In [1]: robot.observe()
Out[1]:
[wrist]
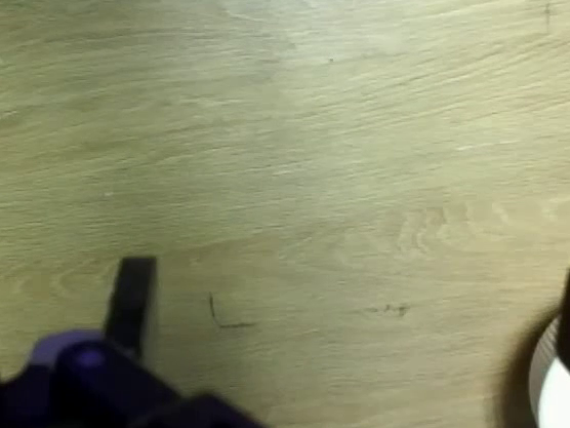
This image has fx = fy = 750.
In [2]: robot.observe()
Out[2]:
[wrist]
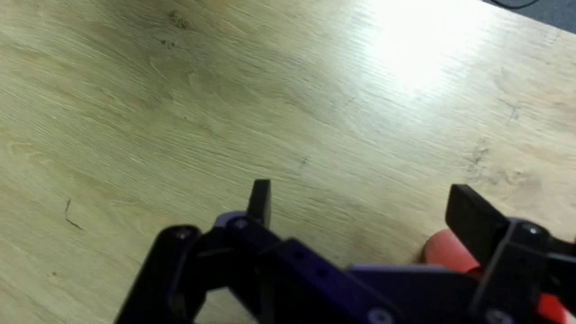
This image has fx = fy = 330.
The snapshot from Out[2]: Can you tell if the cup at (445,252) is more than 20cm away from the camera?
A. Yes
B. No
A
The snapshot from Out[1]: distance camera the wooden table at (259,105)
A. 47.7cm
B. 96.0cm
A
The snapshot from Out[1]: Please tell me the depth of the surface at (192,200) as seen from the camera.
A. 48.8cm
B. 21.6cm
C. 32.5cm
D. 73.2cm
A
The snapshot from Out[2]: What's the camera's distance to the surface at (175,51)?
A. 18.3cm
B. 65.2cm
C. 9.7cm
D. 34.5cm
D
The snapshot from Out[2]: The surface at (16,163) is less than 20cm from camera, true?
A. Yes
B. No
B
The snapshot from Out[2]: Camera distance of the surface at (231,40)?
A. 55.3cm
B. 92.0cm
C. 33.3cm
C
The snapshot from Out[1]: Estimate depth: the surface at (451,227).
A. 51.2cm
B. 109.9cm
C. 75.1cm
A
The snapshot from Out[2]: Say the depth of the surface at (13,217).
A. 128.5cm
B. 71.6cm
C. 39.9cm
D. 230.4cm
C
